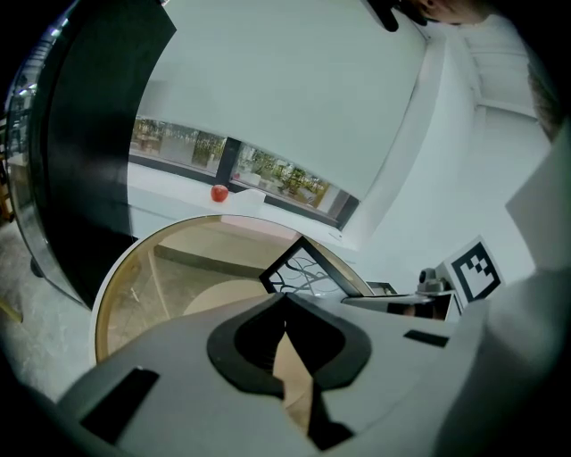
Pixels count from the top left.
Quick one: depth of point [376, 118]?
58.5 centimetres.
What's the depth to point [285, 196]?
94.2 centimetres.
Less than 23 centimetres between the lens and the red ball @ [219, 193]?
No.
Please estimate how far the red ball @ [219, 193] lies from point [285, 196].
49.3 centimetres.
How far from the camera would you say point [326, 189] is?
101.5 centimetres.
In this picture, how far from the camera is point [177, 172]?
61.5 centimetres.
